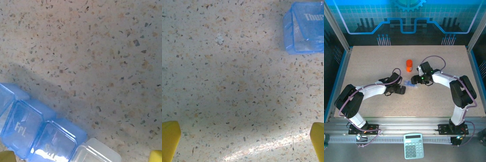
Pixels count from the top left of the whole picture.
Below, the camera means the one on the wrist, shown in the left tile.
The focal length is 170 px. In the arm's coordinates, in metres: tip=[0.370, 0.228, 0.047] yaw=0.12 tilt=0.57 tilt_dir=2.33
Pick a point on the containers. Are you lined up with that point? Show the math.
Containers: at (40, 140)
Where the gripper would land: (89, 151)
Offset right in the picture: about -0.036 m
Offset up in the picture: about 0.004 m
Picture right, in the arm's axes = (cos(yaw), sin(yaw)) = (cos(0.12), sin(0.12)) = (0.993, 0.120)
Picture up, in the arm's axes = (-sin(yaw), cos(yaw)) = (-0.120, 0.993)
Move = offset right * picture right + offset up * picture up = -0.036 * (0.993, 0.120) + 0.004 * (-0.120, 0.993) = (-0.036, 0.000) m
Goal = tip + move = (0.370, 0.228) + (-0.036, 0.000) = (0.334, 0.228) m
Length of the move = sqrt((-0.036)^2 + 0.000^2) = 0.036 m
Lined up (within 0.02 m)? 0.036 >= 0.02, so no
